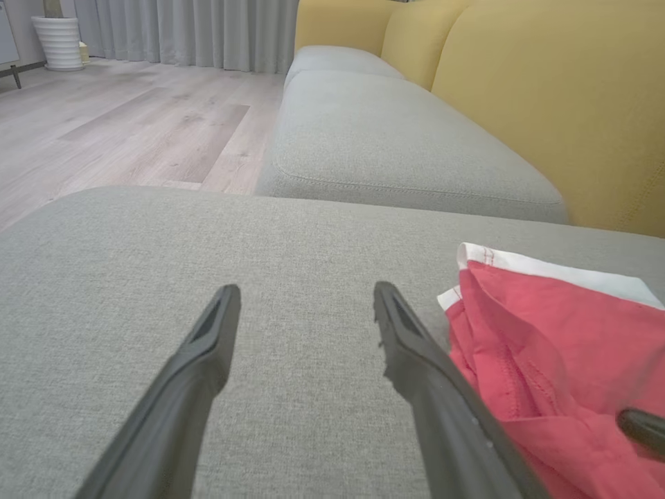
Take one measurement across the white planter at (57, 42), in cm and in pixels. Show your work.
Actual size ≈ 28.0 cm
Edge pixels: (42, 45), (79, 40)
Size in the image = √((79 − 42)² + (45 − 40)²) = 37 px
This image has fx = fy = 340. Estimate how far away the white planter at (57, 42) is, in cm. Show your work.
Depth = focal length × actual size ÷ size in the image = 340 × 28.0 ÷ 37 = 257.3 cm
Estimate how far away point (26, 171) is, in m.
1.196
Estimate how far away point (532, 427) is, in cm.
14.1
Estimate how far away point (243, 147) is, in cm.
158.3
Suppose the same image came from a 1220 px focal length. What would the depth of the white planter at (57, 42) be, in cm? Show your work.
Depth = focal length × actual size ÷ size in the image = 1220 × 28.0 ÷ 37 = 923.2 cm
